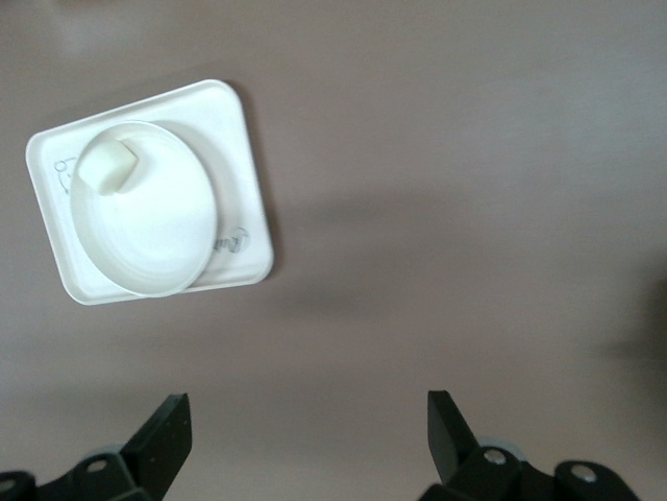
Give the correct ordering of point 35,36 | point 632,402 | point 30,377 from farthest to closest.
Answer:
point 30,377 → point 35,36 → point 632,402

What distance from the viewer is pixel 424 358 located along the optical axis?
421 millimetres

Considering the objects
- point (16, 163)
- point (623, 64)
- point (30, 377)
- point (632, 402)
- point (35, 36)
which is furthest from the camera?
point (30, 377)

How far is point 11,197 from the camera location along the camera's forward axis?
0.53 m

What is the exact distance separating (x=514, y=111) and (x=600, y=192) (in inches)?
4.04

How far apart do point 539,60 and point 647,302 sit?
0.23m

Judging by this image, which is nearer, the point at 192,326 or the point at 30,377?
the point at 192,326

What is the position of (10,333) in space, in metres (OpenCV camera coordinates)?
(-0.479, 0.120, 0.588)

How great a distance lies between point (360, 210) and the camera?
0.41m

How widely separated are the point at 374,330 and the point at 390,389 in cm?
7.0

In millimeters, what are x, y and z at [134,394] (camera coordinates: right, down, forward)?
(-273, 192, 543)

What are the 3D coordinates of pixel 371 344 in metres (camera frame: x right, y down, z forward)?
(0.038, 0.100, 0.434)

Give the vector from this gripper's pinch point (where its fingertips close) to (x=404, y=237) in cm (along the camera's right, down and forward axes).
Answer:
(7.9, -7.4, 23.7)

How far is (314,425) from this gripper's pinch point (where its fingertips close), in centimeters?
34.3

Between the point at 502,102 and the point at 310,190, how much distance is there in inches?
7.77

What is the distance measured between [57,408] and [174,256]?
339mm

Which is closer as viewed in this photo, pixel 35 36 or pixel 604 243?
pixel 604 243

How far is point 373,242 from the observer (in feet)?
1.35

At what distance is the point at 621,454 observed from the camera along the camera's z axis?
0.39 meters

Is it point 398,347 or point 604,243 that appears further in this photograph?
point 398,347

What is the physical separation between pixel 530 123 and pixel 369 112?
0.474ft

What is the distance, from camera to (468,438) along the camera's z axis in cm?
11.5

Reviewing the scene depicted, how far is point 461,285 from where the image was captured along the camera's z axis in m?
0.40

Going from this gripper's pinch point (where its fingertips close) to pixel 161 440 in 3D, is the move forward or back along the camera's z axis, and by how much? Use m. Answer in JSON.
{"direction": "back", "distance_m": 0.040}

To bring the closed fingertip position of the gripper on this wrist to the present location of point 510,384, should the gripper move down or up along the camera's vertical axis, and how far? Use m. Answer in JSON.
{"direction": "down", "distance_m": 0.073}

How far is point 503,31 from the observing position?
1.121 feet

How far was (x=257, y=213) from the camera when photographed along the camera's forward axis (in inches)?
17.09
